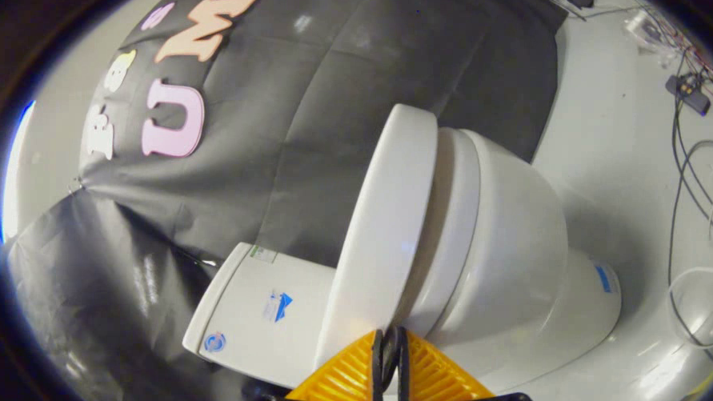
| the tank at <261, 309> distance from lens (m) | 0.465 |
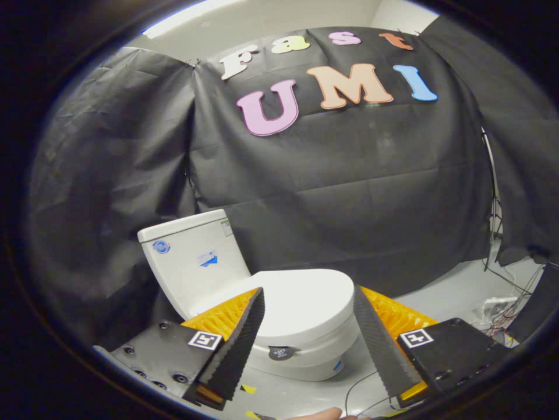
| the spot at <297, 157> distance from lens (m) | 0.782 |
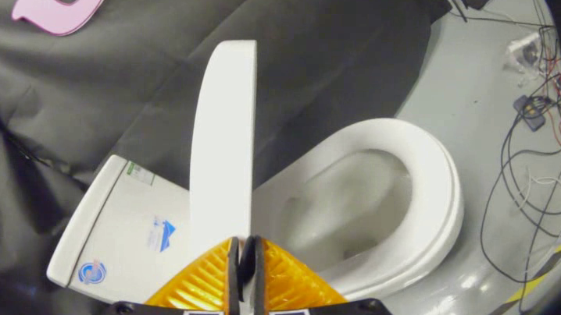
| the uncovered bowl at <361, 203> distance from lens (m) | 0.478 |
